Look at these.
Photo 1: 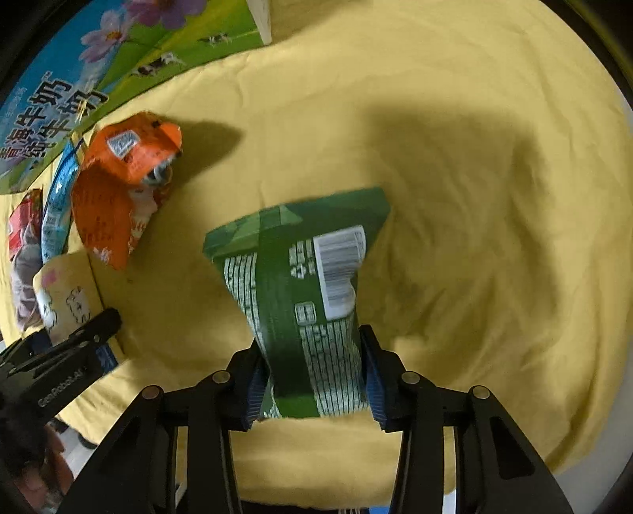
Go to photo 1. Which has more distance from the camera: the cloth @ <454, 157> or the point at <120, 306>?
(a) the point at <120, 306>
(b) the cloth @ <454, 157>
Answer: a
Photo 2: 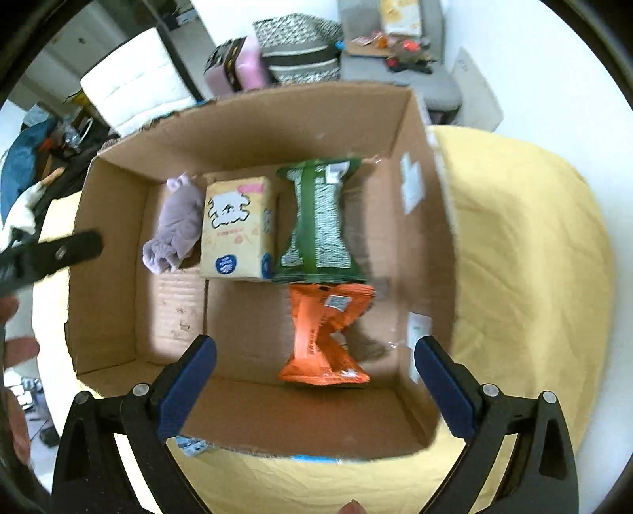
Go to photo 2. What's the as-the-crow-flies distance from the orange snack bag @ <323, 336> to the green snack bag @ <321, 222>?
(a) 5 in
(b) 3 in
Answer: b
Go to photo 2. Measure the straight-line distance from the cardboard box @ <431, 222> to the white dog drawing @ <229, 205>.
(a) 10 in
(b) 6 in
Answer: b
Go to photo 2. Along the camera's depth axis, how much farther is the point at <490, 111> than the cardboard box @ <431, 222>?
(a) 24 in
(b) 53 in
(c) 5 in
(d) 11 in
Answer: d
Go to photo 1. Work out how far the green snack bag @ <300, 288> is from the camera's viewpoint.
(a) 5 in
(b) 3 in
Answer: b
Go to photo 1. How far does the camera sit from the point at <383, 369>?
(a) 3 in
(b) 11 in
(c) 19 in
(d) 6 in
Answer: a
